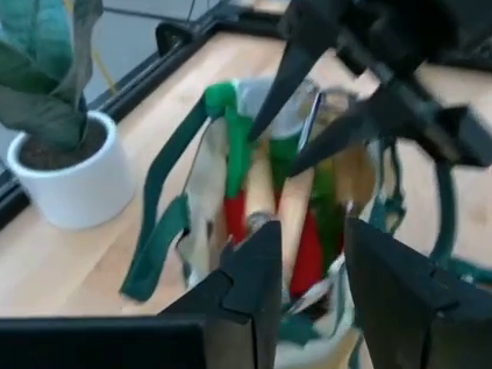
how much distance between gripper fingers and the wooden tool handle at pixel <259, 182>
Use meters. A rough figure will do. 0.12 m
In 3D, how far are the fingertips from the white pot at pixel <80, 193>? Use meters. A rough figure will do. 0.29 m
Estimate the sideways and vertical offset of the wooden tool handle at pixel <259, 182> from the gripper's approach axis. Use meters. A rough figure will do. left: 0.02 m and down: 0.03 m
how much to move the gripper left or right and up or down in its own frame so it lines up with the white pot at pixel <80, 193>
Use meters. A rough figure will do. left: 0.18 m and down: 0.08 m
